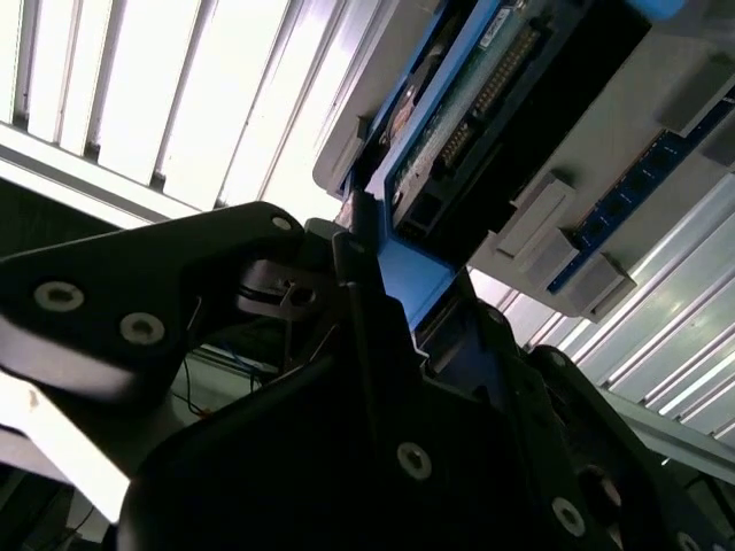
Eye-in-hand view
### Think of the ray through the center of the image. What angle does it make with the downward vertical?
33 degrees

